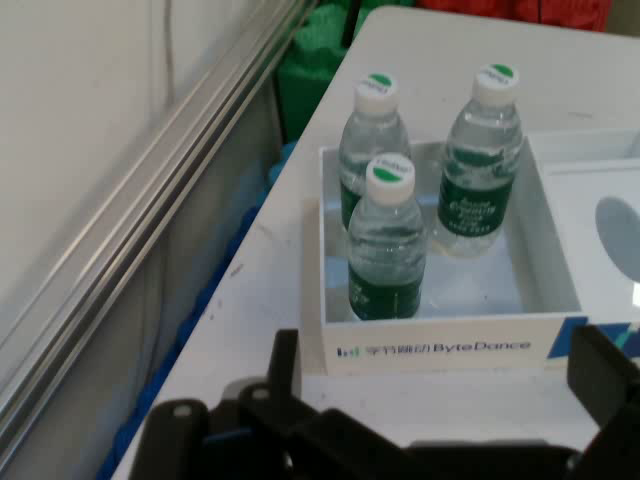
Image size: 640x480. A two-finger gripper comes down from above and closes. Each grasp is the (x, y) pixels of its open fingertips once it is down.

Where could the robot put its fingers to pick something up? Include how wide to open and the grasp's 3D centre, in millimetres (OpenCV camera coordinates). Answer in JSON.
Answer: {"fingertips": [[450, 111], [529, 119]], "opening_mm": 58, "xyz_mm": [129, -95, 465]}

